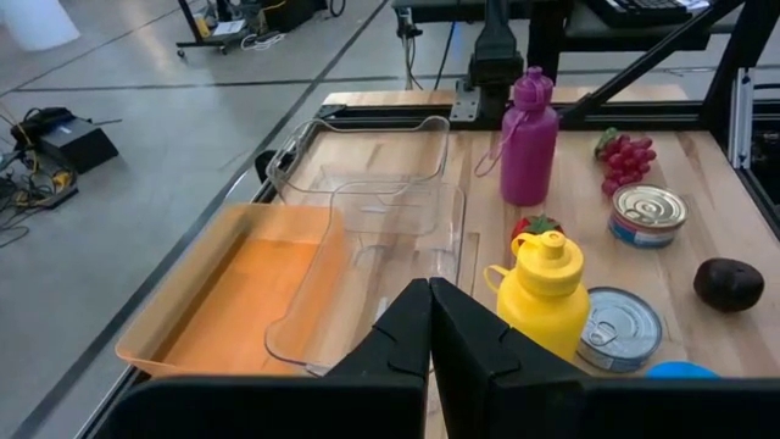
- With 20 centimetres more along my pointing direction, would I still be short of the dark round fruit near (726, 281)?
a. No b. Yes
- b
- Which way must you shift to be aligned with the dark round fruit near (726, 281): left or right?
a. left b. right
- b
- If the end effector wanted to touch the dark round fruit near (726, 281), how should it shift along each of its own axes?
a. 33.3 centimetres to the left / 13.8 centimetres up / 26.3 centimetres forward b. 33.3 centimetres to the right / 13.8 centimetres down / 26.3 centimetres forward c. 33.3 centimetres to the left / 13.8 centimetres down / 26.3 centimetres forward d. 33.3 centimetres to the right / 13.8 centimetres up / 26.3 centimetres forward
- b
